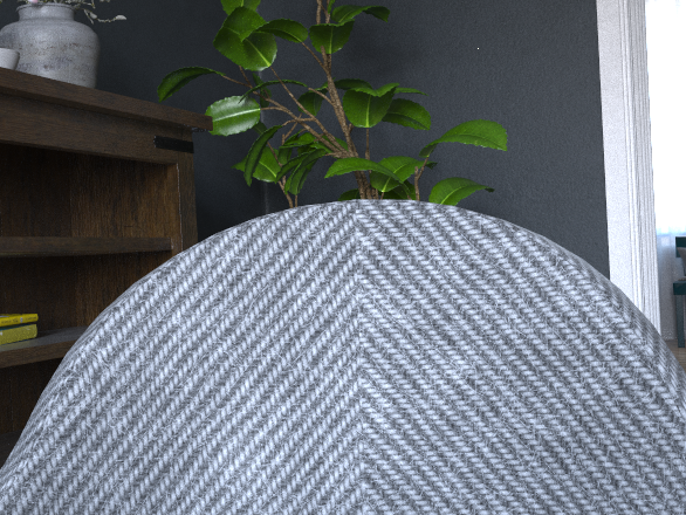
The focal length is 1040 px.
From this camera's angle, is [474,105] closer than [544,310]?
No

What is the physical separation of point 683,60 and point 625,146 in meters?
4.66

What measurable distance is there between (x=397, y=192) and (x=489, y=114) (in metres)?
0.97

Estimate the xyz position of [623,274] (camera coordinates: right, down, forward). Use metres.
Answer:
(1.00, 0.06, 3.71)

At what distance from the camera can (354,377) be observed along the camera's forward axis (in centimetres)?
81

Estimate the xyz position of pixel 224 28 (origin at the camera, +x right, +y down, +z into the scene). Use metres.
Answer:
(-0.31, -0.61, 2.75)

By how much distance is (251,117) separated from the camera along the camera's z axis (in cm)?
309

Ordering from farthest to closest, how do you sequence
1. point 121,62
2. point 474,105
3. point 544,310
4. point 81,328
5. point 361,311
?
point 474,105, point 121,62, point 81,328, point 361,311, point 544,310

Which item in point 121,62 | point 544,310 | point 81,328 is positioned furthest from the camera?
point 121,62

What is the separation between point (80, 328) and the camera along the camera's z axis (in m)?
2.81

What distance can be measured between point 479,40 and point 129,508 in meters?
3.39

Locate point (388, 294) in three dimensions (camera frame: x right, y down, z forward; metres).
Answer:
(0.04, 0.03, 0.81)

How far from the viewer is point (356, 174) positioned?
9.70 ft

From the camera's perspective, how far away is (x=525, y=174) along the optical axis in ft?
12.7

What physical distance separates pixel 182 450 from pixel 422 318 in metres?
0.21

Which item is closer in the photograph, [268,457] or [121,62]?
[268,457]

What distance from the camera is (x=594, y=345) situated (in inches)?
28.6

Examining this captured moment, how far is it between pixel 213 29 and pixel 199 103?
0.33m

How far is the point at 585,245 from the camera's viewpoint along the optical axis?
3.79 m

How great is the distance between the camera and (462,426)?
0.78m

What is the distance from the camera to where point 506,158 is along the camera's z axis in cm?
389

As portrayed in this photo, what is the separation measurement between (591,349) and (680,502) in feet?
0.39
